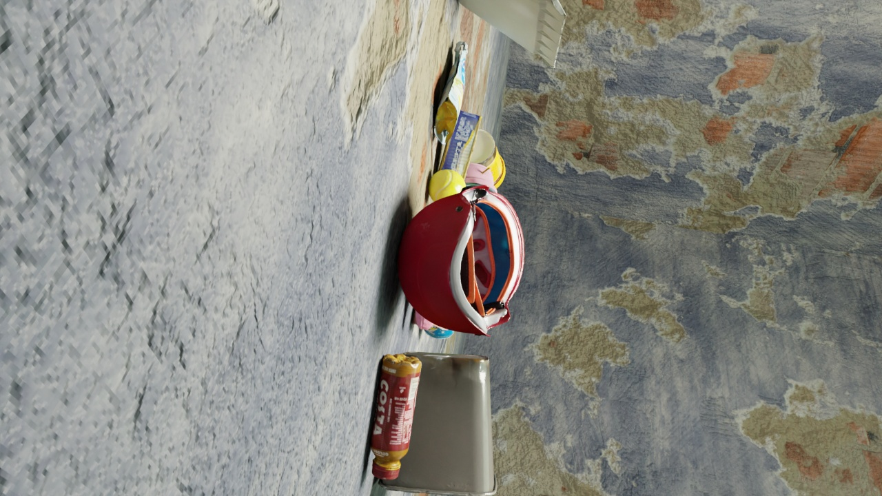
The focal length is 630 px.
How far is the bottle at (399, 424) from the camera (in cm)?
92.0
